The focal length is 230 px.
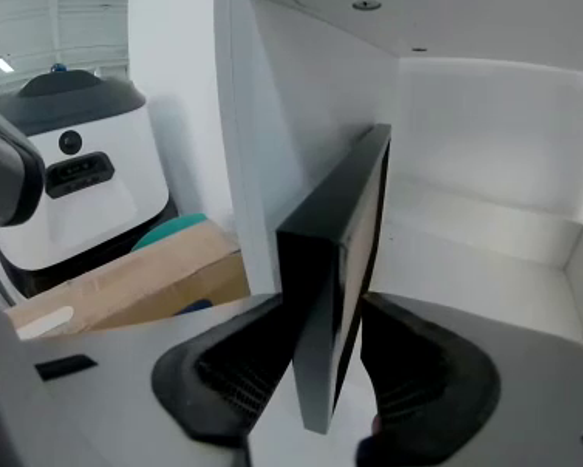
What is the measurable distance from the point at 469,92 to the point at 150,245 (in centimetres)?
62.9

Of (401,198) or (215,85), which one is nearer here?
(401,198)

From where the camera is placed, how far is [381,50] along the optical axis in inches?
6.37

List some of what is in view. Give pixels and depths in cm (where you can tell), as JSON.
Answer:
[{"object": "white shelf", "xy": [501, 229], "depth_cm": 22.5}, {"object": "cardboard box", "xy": [130, 282], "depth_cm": 40.7}, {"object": "white machine", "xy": [82, 167]}]

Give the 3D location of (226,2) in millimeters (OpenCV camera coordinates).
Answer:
(-36, -106, 77)

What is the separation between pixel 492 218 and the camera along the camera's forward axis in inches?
9.01

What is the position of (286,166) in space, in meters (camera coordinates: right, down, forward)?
(-0.003, -0.038, 0.130)

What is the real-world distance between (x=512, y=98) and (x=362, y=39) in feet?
0.628

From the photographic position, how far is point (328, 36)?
113 mm

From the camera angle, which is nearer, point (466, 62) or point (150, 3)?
point (466, 62)

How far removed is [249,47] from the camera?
0.273ft

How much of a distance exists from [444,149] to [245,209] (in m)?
0.253

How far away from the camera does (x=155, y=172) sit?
0.639 m

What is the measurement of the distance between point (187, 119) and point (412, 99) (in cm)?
66.4

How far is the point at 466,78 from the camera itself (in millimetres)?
178

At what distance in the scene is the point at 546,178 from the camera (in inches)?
6.67

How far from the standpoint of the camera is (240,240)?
0.157 m

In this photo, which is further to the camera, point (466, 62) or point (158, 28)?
point (158, 28)
